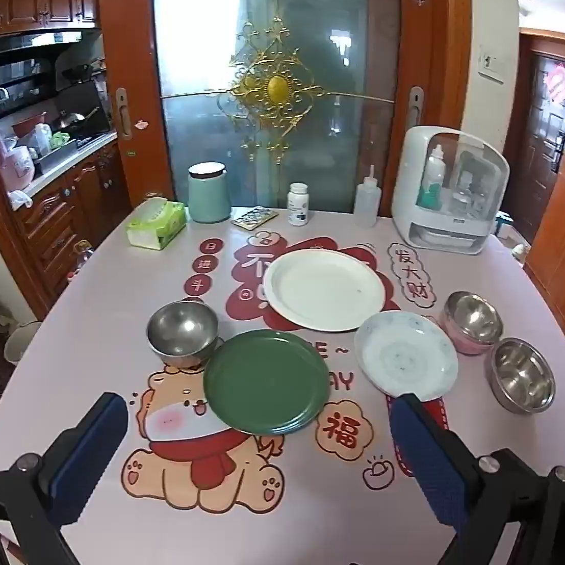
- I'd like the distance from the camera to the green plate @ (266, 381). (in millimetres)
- That's 436 millimetres.
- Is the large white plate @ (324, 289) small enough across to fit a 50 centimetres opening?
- yes
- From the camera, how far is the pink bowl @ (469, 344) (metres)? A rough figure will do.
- The depth is 0.41 metres.
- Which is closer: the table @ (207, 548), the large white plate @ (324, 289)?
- The table is nearer the lens.
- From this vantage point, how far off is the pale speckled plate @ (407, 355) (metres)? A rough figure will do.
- Around 0.46 metres.
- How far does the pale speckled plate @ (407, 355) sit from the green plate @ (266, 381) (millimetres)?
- 230 millimetres
